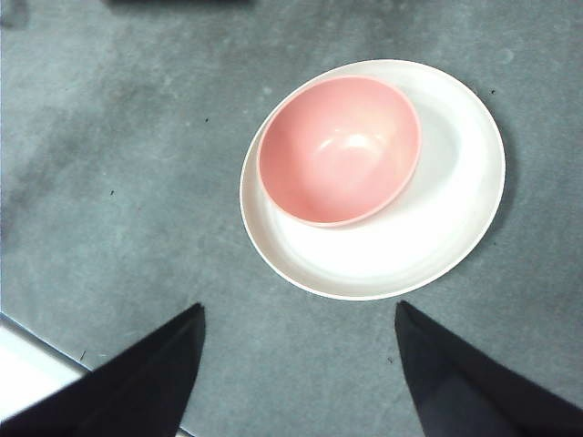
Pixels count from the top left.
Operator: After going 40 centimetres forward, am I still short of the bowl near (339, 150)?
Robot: No
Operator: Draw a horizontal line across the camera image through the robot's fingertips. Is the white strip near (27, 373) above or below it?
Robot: Below
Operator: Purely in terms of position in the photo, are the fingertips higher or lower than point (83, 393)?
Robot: Higher
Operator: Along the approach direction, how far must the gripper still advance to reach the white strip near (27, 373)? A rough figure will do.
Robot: 19 centimetres
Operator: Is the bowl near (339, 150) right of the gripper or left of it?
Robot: Right
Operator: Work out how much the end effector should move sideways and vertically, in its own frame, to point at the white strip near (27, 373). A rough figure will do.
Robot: Left: 24 centimetres, down: 19 centimetres
